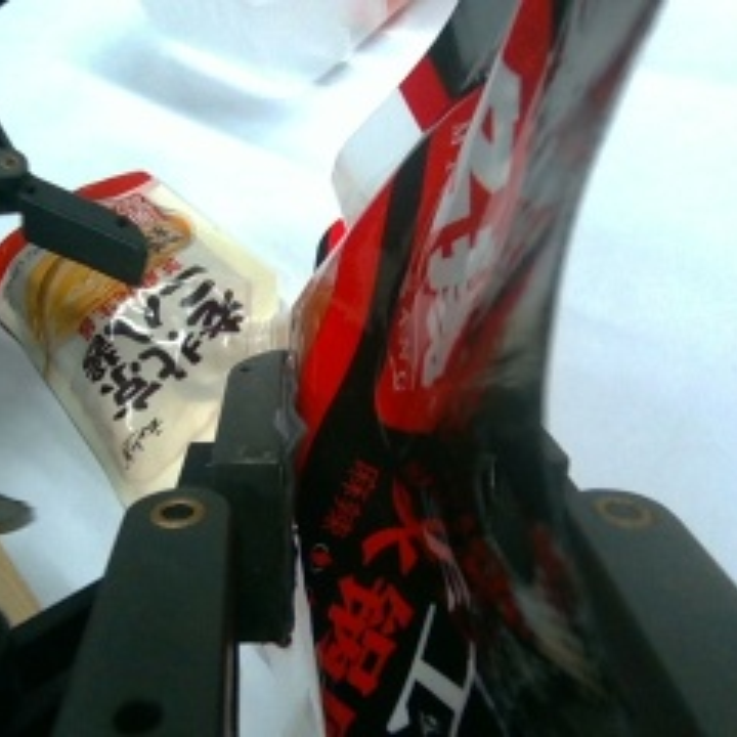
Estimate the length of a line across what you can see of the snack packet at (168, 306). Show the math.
Real span ≈ 8.8 cm
Endpoints: (54, 386), (246, 253)
Span in the image = √((246 − 54)² + (386 − 253)²) = 234 px
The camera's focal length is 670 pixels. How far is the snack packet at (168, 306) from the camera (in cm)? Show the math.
Depth = focal length × real span / span in the image = 670 × 8.8 / 234 = 25.2 cm
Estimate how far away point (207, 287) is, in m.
0.244
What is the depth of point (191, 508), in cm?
7.4
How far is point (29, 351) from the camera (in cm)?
26.8
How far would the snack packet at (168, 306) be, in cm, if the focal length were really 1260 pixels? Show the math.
Depth = focal length × real span / span in the image = 1260 × 8.8 / 234 = 47.4 cm
